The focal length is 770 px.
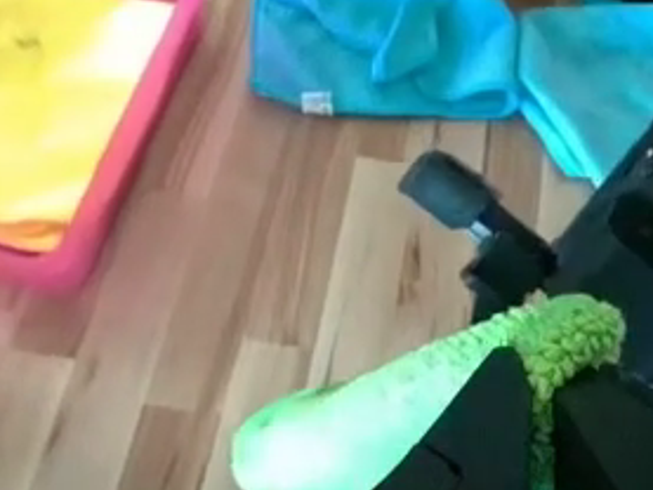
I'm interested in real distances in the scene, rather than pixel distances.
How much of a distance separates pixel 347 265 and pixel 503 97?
17.7 cm

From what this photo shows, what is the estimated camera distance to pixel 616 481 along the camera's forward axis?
0.064m

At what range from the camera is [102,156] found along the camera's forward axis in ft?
1.633

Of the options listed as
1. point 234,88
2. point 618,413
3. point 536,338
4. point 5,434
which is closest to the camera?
point 618,413

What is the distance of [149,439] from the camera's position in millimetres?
456

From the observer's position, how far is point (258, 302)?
0.495 m

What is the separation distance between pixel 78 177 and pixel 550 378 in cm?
46.0

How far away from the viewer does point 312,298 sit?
496 mm

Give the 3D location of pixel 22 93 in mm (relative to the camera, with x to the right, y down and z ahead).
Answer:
(-193, -99, 542)

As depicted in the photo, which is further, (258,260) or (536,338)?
(258,260)

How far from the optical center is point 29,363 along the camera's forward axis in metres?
0.476

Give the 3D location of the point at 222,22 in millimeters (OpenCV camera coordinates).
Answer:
(-74, -167, 598)

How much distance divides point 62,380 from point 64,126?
16.5 centimetres

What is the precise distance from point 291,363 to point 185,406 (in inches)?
2.54

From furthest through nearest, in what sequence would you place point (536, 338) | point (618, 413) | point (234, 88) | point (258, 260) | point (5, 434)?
point (234, 88)
point (258, 260)
point (5, 434)
point (536, 338)
point (618, 413)

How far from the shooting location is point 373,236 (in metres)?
0.518

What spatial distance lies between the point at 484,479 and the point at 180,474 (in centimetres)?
40.8

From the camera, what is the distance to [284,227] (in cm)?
51.9

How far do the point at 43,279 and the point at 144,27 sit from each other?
192 mm

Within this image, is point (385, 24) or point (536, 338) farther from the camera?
point (385, 24)

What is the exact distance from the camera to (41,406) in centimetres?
46.4

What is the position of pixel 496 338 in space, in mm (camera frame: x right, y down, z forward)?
(25, 14, 109)

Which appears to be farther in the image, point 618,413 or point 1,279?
point 1,279
